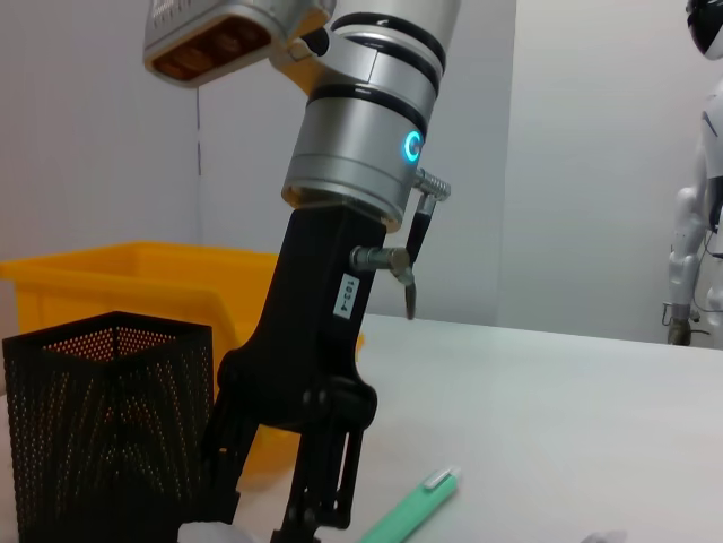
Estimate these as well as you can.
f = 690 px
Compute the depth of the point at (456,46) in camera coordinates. About 811 millimetres.
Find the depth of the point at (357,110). About 275 millimetres.
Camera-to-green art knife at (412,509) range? About 376 millimetres.
